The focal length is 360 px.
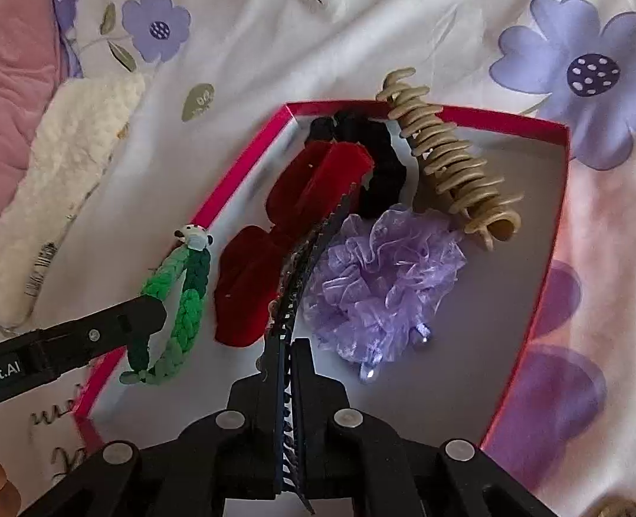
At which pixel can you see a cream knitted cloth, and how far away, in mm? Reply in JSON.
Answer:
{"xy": [68, 179], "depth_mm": 423}

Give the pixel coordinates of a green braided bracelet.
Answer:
(180, 315)

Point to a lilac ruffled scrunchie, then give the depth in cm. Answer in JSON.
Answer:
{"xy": [387, 285], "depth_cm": 15.0}

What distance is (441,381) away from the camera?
14.5 centimetres

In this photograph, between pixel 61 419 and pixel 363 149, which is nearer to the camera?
pixel 363 149

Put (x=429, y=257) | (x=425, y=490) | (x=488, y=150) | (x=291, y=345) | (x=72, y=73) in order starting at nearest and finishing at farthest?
(x=425, y=490) → (x=291, y=345) → (x=429, y=257) → (x=488, y=150) → (x=72, y=73)

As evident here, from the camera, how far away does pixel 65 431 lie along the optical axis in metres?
0.210

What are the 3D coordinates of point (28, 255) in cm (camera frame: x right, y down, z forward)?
(-37.6, -0.3, 36.8)

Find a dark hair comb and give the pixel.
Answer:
(304, 274)

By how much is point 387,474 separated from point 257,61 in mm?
382

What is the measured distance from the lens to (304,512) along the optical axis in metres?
0.134

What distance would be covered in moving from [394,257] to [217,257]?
5.43 inches

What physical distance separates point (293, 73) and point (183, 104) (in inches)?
6.97

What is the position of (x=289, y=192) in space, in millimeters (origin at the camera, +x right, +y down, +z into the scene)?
(-16, -37, 205)

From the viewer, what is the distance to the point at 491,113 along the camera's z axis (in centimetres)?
18.1

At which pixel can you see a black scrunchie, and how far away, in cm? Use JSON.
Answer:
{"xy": [384, 162], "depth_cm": 21.1}

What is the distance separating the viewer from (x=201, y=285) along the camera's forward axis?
18.1 centimetres

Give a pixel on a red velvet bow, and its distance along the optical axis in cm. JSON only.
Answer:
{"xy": [304, 197], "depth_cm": 18.6}

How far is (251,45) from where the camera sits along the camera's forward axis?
1.165 feet

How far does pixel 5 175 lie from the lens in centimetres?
44.2

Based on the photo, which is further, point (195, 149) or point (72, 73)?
point (72, 73)

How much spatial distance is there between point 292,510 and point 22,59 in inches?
29.79

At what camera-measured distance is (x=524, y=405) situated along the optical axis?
12.4 cm
